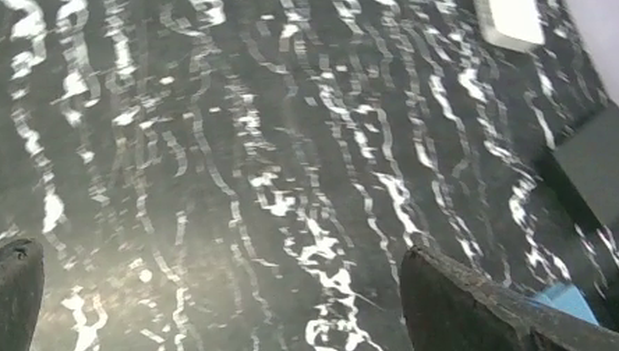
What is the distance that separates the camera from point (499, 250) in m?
0.64

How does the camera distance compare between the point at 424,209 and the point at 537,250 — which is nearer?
the point at 424,209

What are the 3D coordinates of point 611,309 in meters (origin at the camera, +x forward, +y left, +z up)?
(0.684, -0.318, -0.144)

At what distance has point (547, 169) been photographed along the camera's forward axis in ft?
2.32

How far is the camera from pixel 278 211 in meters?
0.53

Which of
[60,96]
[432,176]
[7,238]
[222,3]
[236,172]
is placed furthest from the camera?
[432,176]

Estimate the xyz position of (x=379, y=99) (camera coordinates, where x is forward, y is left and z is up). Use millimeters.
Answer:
(632, -70, 77)

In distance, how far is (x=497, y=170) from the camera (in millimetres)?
681

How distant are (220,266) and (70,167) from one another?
14.2 centimetres

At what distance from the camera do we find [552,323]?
0.10m

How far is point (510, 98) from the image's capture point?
738 millimetres

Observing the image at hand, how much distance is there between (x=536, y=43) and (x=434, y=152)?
9.06 inches

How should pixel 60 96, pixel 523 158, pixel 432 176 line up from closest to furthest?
1. pixel 60 96
2. pixel 432 176
3. pixel 523 158

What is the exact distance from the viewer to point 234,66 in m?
0.56

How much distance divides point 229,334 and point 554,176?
42.8cm

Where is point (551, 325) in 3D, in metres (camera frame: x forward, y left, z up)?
(0.097, -0.037, -0.023)

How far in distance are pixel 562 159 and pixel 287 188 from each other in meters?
0.34

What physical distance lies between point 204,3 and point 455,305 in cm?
49.9

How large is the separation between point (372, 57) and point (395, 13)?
7.6 centimetres

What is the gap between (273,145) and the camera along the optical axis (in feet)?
1.79

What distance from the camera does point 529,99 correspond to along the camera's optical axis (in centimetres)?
75.2

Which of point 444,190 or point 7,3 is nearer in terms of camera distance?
point 7,3

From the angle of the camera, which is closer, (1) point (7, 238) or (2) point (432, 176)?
(1) point (7, 238)
